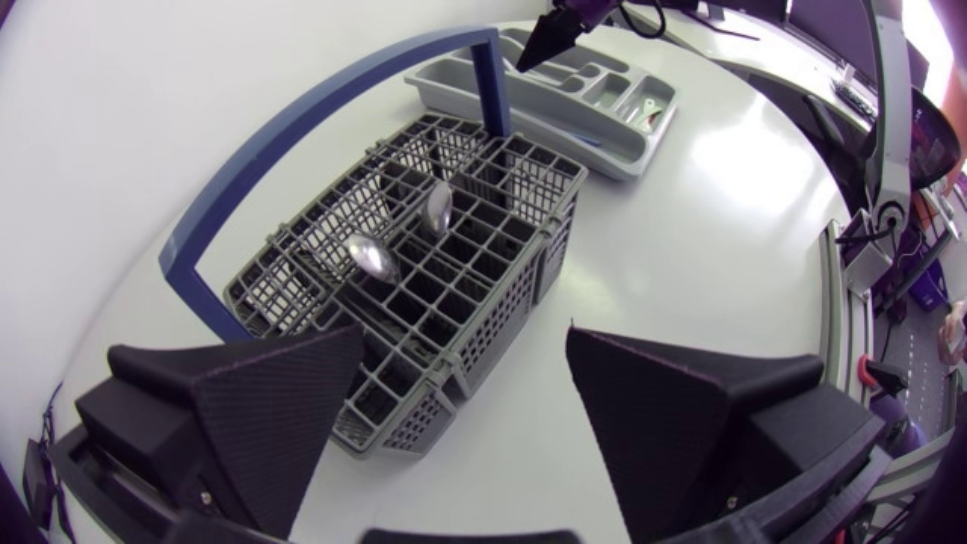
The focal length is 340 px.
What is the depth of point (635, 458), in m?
0.060
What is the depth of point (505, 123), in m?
0.229
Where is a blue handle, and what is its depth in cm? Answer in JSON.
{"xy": [327, 97], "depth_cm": 11.3}
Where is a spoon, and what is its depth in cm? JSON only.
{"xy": [370, 254], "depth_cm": 16.0}
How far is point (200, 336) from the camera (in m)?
0.293
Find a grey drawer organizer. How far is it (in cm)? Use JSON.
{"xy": [585, 98], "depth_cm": 42.5}
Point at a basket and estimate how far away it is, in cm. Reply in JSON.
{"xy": [441, 319], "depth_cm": 16.3}
